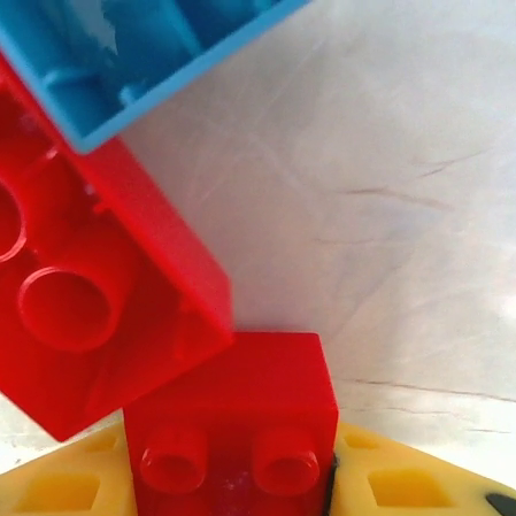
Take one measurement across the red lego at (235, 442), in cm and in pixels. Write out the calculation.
Actual span ≈ 3.2 cm
Edges: (128, 442), (333, 442)
Span in pixels = 333 − 128 = 205 px
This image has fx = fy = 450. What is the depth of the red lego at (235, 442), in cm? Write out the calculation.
Depth = focal length × actual span ÷ span in pixels = 450 × 3.2 ÷ 205 = 7.0 cm
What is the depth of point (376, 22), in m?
0.063
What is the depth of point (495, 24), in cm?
6.4
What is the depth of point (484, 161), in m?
0.072
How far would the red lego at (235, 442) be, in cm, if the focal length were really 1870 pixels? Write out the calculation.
Depth = focal length × actual span ÷ span in pixels = 1870 × 3.2 ÷ 205 = 29.2 cm
